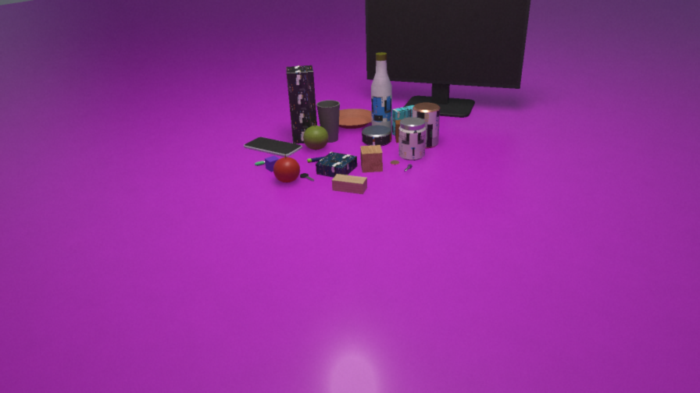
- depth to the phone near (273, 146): 1.4 m
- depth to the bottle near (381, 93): 1.5 m
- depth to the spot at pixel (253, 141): 1.5 m
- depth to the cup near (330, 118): 1.4 m
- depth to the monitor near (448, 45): 1.6 m
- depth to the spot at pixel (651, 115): 1.6 m
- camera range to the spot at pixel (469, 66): 1.6 m
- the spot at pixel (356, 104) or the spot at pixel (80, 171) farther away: the spot at pixel (356, 104)
